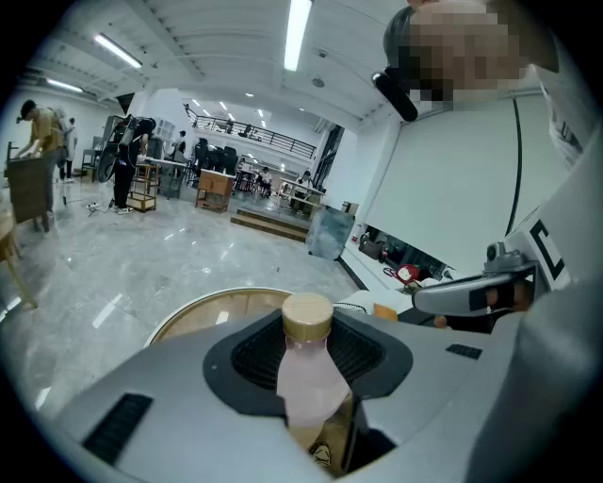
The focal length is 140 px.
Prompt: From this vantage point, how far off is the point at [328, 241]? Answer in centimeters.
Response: 211.9

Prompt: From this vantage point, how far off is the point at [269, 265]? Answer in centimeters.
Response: 148.7

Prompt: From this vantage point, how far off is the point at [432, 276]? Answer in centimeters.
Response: 114.0

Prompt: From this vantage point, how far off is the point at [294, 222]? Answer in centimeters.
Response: 291.2

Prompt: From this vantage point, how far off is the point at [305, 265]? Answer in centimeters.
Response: 176.8

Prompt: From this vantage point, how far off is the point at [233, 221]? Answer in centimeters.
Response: 228.5

